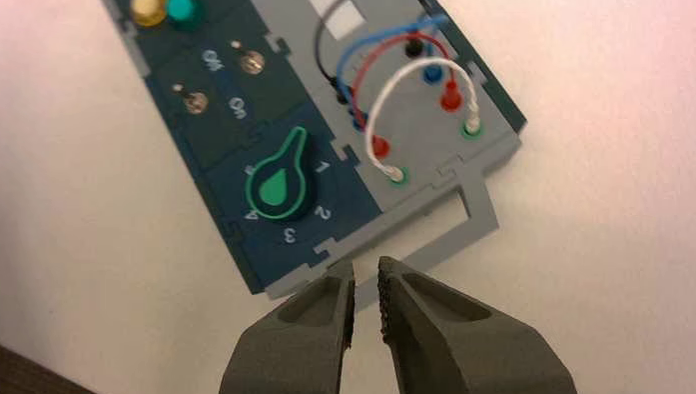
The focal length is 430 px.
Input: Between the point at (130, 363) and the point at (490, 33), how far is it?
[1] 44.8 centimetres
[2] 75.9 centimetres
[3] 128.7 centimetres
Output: [1] 44.8 centimetres
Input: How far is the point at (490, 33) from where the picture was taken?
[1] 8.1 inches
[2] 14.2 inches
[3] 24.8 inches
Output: [2] 14.2 inches
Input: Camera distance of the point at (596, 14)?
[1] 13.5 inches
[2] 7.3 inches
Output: [1] 13.5 inches
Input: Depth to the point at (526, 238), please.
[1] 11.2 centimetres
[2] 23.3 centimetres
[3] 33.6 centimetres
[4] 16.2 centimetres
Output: [3] 33.6 centimetres
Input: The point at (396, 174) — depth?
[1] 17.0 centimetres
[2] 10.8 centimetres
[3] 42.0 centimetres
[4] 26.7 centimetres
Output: [4] 26.7 centimetres
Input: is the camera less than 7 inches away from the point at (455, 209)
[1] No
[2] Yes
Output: [1] No
